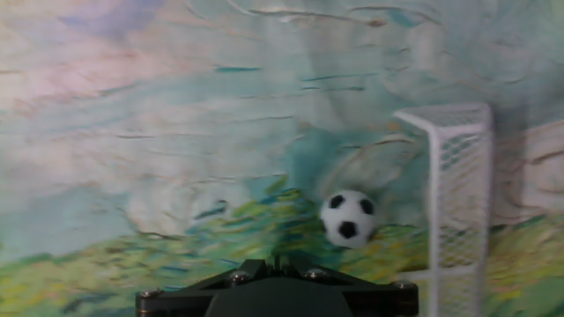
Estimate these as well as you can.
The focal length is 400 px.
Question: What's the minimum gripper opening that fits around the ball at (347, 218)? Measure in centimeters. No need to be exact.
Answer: 3 cm.

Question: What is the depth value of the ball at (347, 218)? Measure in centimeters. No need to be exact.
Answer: 22 cm.

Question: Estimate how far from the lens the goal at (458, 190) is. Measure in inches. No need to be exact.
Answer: 10 in.

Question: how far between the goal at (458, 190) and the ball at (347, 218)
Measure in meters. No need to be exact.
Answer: 0.08 m.

